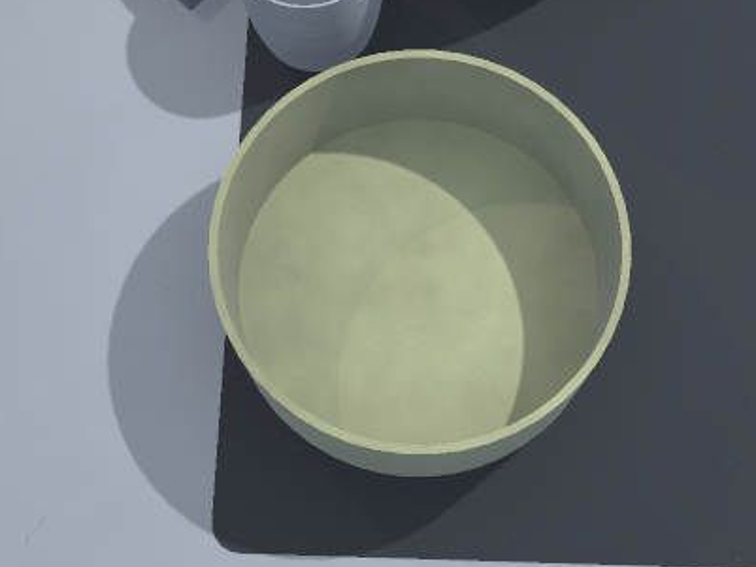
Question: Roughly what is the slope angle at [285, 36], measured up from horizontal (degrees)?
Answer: 87°

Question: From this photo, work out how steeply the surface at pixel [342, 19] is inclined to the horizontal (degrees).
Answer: 89°

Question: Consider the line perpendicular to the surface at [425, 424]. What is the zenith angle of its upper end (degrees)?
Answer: 0°

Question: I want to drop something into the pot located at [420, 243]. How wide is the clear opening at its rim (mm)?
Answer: 148 millimeters

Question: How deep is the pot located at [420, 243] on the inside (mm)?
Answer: 61 millimeters

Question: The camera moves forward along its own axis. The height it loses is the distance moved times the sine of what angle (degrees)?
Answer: 75°

